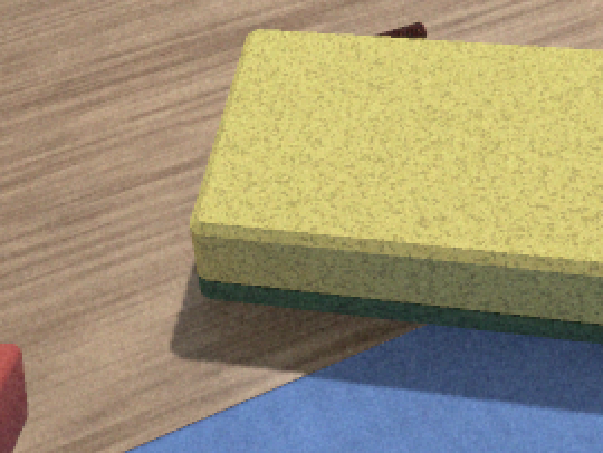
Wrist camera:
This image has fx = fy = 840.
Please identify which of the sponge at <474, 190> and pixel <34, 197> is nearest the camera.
The sponge at <474, 190>

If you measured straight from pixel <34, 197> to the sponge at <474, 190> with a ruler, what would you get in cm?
11.1 centimeters

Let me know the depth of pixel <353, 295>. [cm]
18.2 centimeters

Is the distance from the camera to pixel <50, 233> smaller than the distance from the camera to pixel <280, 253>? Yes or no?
No

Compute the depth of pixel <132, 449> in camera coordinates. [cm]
16.8 centimeters

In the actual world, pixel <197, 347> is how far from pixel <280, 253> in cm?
2.9 centimeters

